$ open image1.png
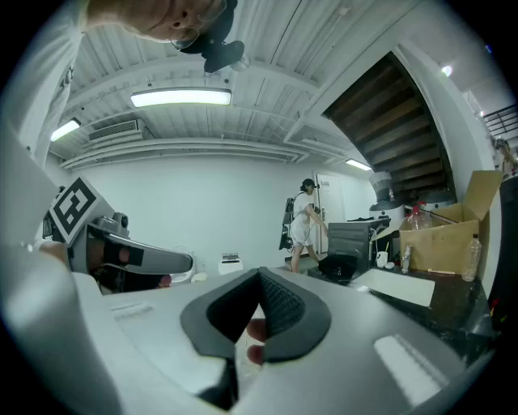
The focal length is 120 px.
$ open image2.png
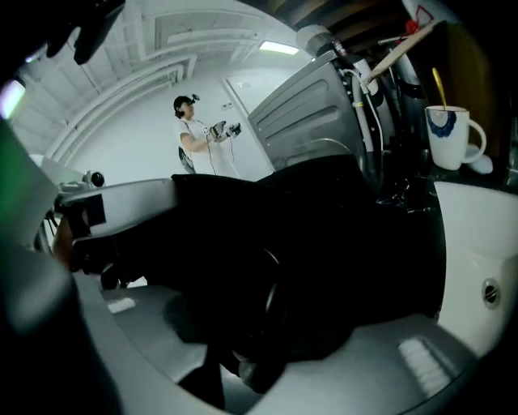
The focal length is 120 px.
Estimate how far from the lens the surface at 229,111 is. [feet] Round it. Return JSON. {"value_ft": 5}
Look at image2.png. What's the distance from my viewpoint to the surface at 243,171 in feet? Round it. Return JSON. {"value_ft": 6}
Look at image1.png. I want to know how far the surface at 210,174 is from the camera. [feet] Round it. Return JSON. {"value_ft": 7}
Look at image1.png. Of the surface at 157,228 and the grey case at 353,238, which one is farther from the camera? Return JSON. {"value": "surface at 157,228"}
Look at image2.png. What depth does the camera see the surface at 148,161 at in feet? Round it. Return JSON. {"value_ft": 4}
